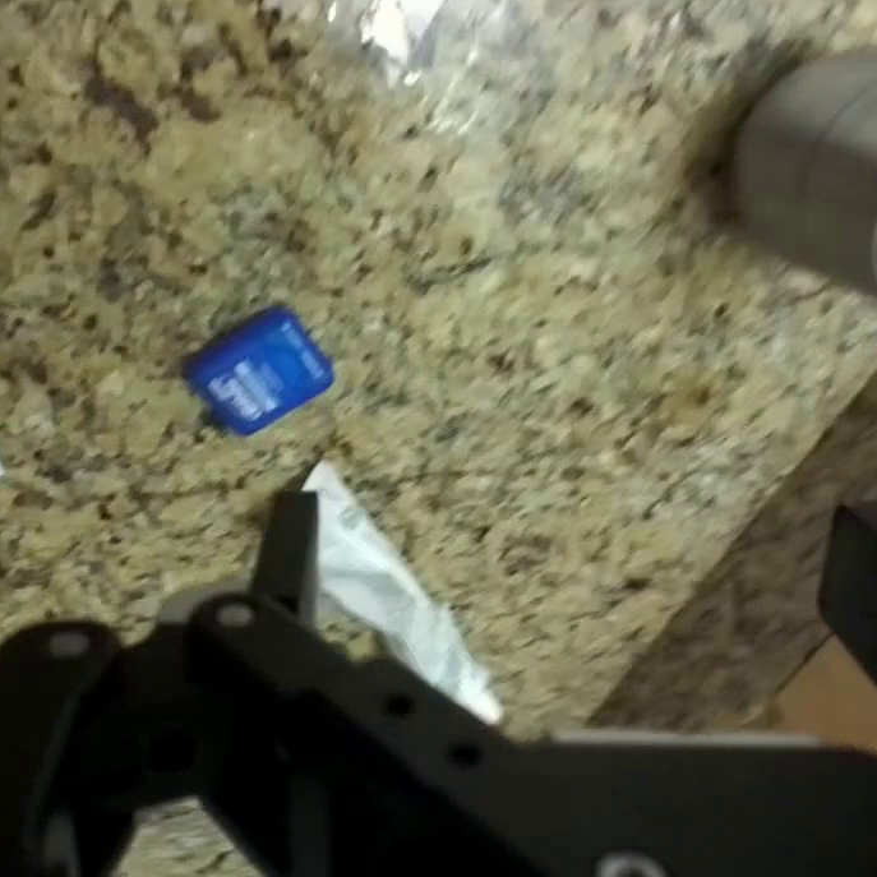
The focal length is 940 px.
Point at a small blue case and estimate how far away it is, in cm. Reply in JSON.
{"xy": [259, 369], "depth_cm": 38.0}
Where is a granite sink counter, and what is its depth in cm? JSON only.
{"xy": [12, 213], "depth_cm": 35.0}
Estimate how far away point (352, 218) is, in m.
0.376
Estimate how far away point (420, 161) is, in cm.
37.0
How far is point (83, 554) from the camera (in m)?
0.426
